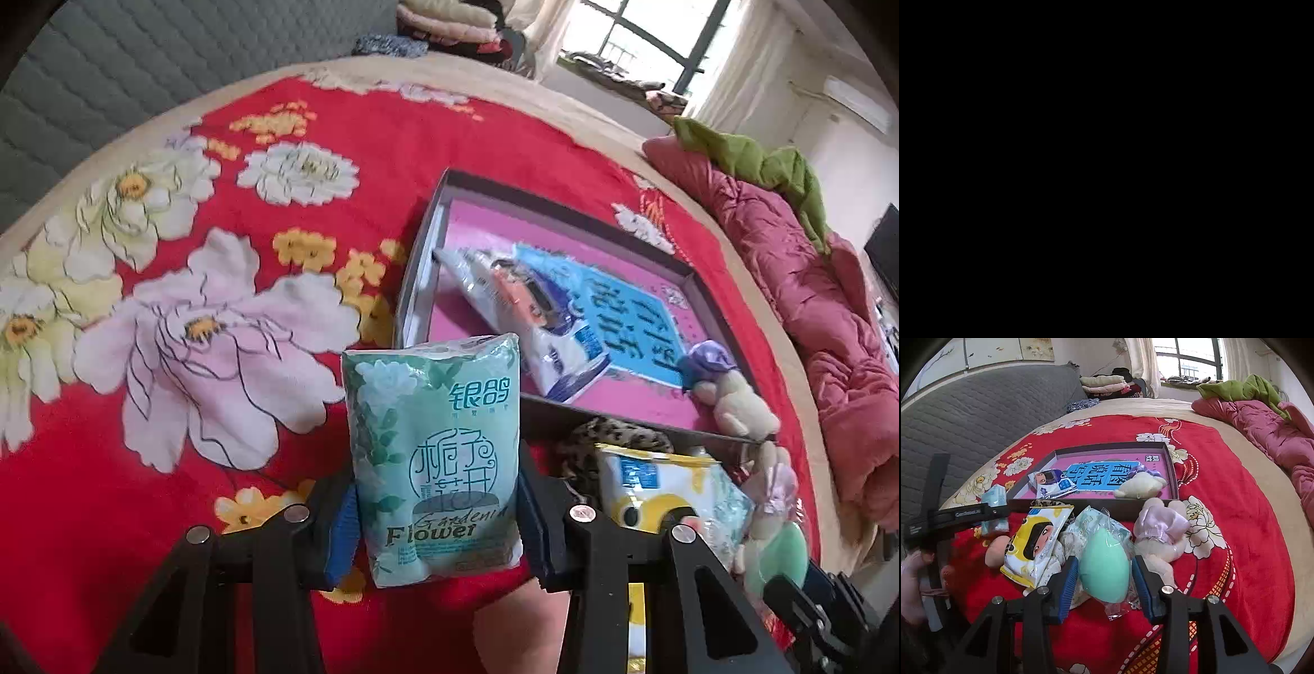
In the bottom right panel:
the bagged mint-green sponge egg at pixel (1105,568) depth (from camera): 10.8 centimetres
camera depth of the blue-and-white wipes pack at pixel (1052,486): 27.4 centimetres
the cream plush toy at pixel (1141,486)/the spot at pixel (1219,459) closer to camera: the cream plush toy at pixel (1141,486)
distance between the cream plush toy at pixel (1141,486) and the blue-and-white wipes pack at pixel (1052,486): 16.6 centimetres
range to the spot at pixel (1198,571): 14.4 centimetres
closer: the spot at pixel (1169,558) or the spot at pixel (1013,434): the spot at pixel (1169,558)
the spot at pixel (1208,515) observed depth: 18.1 centimetres
